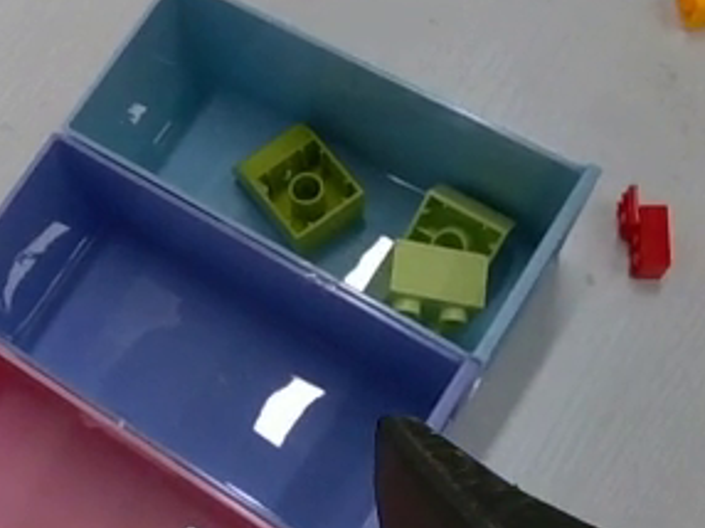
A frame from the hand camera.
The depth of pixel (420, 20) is 17 in.
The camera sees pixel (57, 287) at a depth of 15 in.
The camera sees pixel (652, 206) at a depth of 15 in.
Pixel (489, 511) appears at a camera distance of 4 in.
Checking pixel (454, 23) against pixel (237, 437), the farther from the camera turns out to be pixel (454, 23).
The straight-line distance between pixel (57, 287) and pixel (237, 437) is 4 in.
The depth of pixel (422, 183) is 15 in.
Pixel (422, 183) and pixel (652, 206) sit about 3 in from each other.
